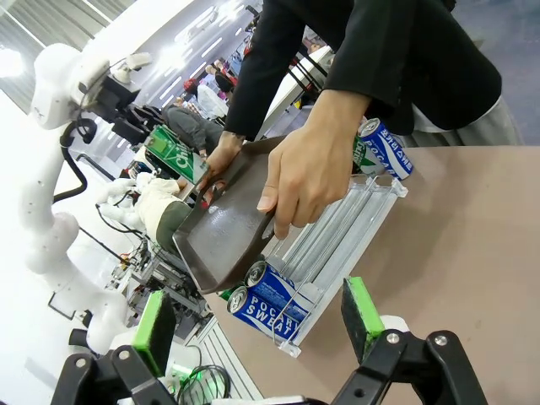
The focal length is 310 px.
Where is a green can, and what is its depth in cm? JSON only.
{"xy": [170, 149], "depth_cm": 53.8}
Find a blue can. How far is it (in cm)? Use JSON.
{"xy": [375, 135], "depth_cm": 53.6}
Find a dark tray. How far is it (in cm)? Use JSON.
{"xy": [222, 238], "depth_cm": 56.2}
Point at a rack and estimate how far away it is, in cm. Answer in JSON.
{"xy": [323, 255], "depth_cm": 61.8}
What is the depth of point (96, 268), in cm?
266.7
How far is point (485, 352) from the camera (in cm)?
26.7
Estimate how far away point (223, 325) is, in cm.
74.0
